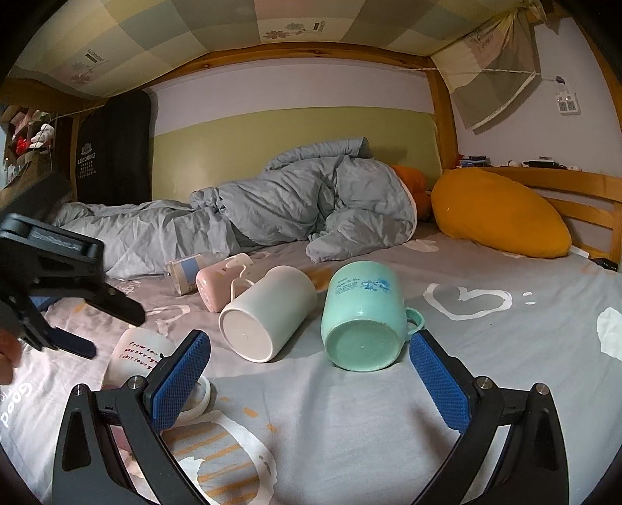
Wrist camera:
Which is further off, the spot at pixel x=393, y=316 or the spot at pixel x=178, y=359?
the spot at pixel x=393, y=316
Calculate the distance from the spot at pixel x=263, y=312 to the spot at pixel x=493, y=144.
~45.8 in
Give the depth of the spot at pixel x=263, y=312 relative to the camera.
~9.3 in
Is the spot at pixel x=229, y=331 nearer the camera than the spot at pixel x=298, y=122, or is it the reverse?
the spot at pixel x=229, y=331
